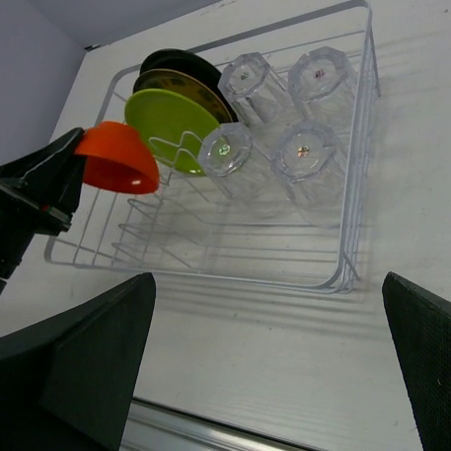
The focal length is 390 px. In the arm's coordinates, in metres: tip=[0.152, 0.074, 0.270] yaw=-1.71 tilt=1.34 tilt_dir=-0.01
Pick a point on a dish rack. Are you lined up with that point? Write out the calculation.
Dish rack: at (181, 231)
Spot straight below the gripper: (405, 344)
Error right in the image ≈ -0.286 m
Error up in the image ≈ 0.172 m
Image right, in the arm's axes = (cos(yaw), sin(yaw)) = (cos(-1.71), sin(-1.71)) = (-0.139, -0.990)
Image up, in the arm's axes = (-sin(yaw), cos(yaw)) = (0.990, -0.139)
Move = error right * image right + error up * image up = -0.286 * (-0.139, -0.990) + 0.172 * (0.990, -0.139) = (0.210, 0.259) m
New position = tip + move = (0.152, 0.074) + (0.210, 0.259) = (0.362, 0.333) m
Distance to move = sqrt(0.210^2 + 0.259^2) = 0.333 m
Lined up (within 0.02 m)? 0.333 >= 0.02, so no
